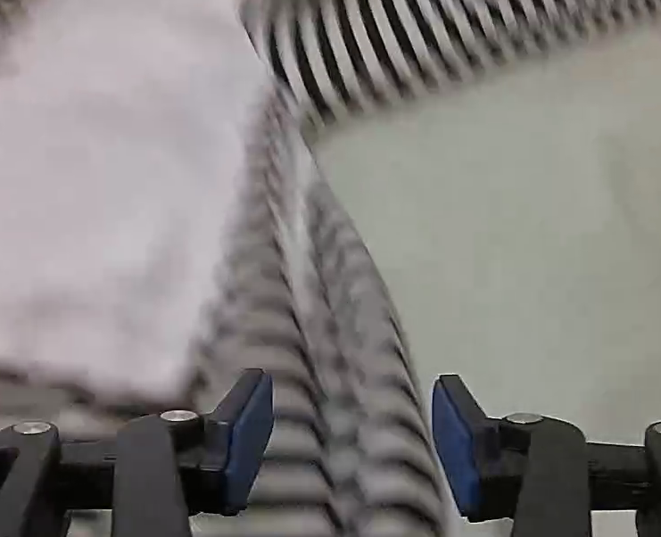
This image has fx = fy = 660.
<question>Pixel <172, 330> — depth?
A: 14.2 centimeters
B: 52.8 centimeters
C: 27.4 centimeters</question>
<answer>C</answer>
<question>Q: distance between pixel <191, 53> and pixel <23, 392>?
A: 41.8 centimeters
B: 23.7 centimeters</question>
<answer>B</answer>
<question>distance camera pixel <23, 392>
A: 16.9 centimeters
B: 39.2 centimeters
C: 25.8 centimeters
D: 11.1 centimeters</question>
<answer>C</answer>
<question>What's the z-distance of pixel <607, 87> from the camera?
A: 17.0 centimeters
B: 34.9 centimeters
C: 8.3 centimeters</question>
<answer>B</answer>
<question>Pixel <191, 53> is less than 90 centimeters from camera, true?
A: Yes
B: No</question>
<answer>A</answer>
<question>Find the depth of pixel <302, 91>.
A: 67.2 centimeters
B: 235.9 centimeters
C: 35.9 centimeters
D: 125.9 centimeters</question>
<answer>C</answer>
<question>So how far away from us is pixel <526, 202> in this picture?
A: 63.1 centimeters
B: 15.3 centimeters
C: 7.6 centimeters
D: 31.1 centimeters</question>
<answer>D</answer>
